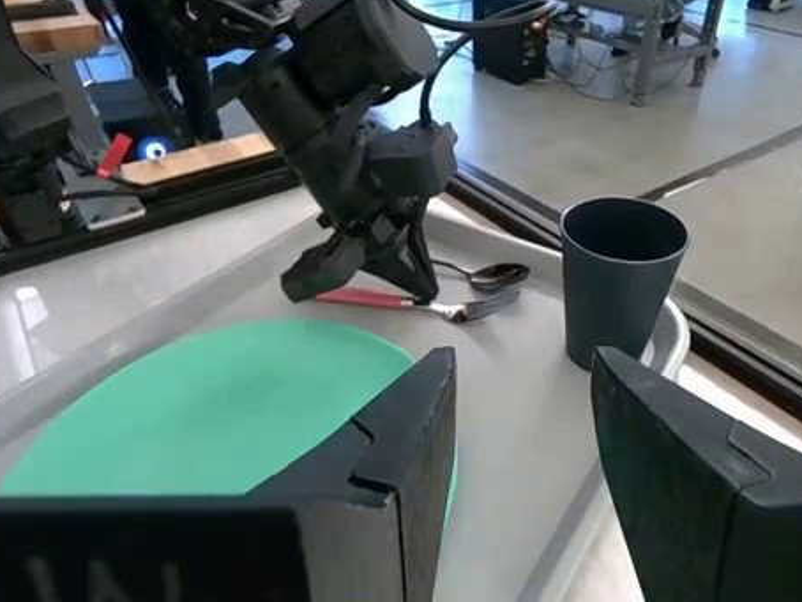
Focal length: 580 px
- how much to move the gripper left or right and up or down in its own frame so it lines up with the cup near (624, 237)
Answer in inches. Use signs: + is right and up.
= [3.4, -2.2]
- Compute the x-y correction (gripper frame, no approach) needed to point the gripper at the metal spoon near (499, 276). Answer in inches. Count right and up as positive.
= [0.1, -4.5]
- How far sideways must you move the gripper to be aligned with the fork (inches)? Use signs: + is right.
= -1.2
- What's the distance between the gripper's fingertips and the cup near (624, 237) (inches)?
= 12.0
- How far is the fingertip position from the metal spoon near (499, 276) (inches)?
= 15.0
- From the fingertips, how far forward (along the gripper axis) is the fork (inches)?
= 12.7
